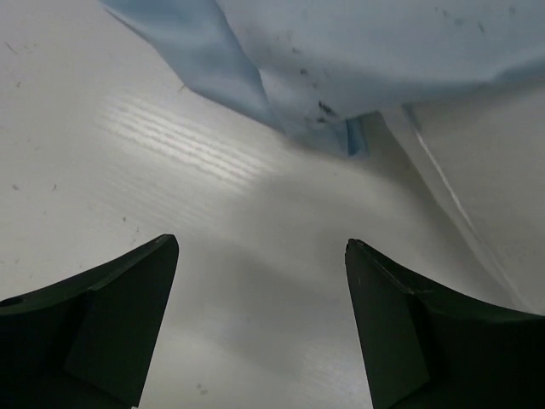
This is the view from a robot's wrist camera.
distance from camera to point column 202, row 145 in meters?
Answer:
0.225 m
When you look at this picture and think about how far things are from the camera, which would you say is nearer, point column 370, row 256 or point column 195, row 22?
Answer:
Point column 370, row 256
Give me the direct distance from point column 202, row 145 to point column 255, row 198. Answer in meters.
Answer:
0.050 m
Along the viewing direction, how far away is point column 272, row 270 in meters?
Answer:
0.227 m
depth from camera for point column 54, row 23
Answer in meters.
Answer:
0.218 m
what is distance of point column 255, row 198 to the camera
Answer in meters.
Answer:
0.226 m
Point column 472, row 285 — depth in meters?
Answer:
0.232 m
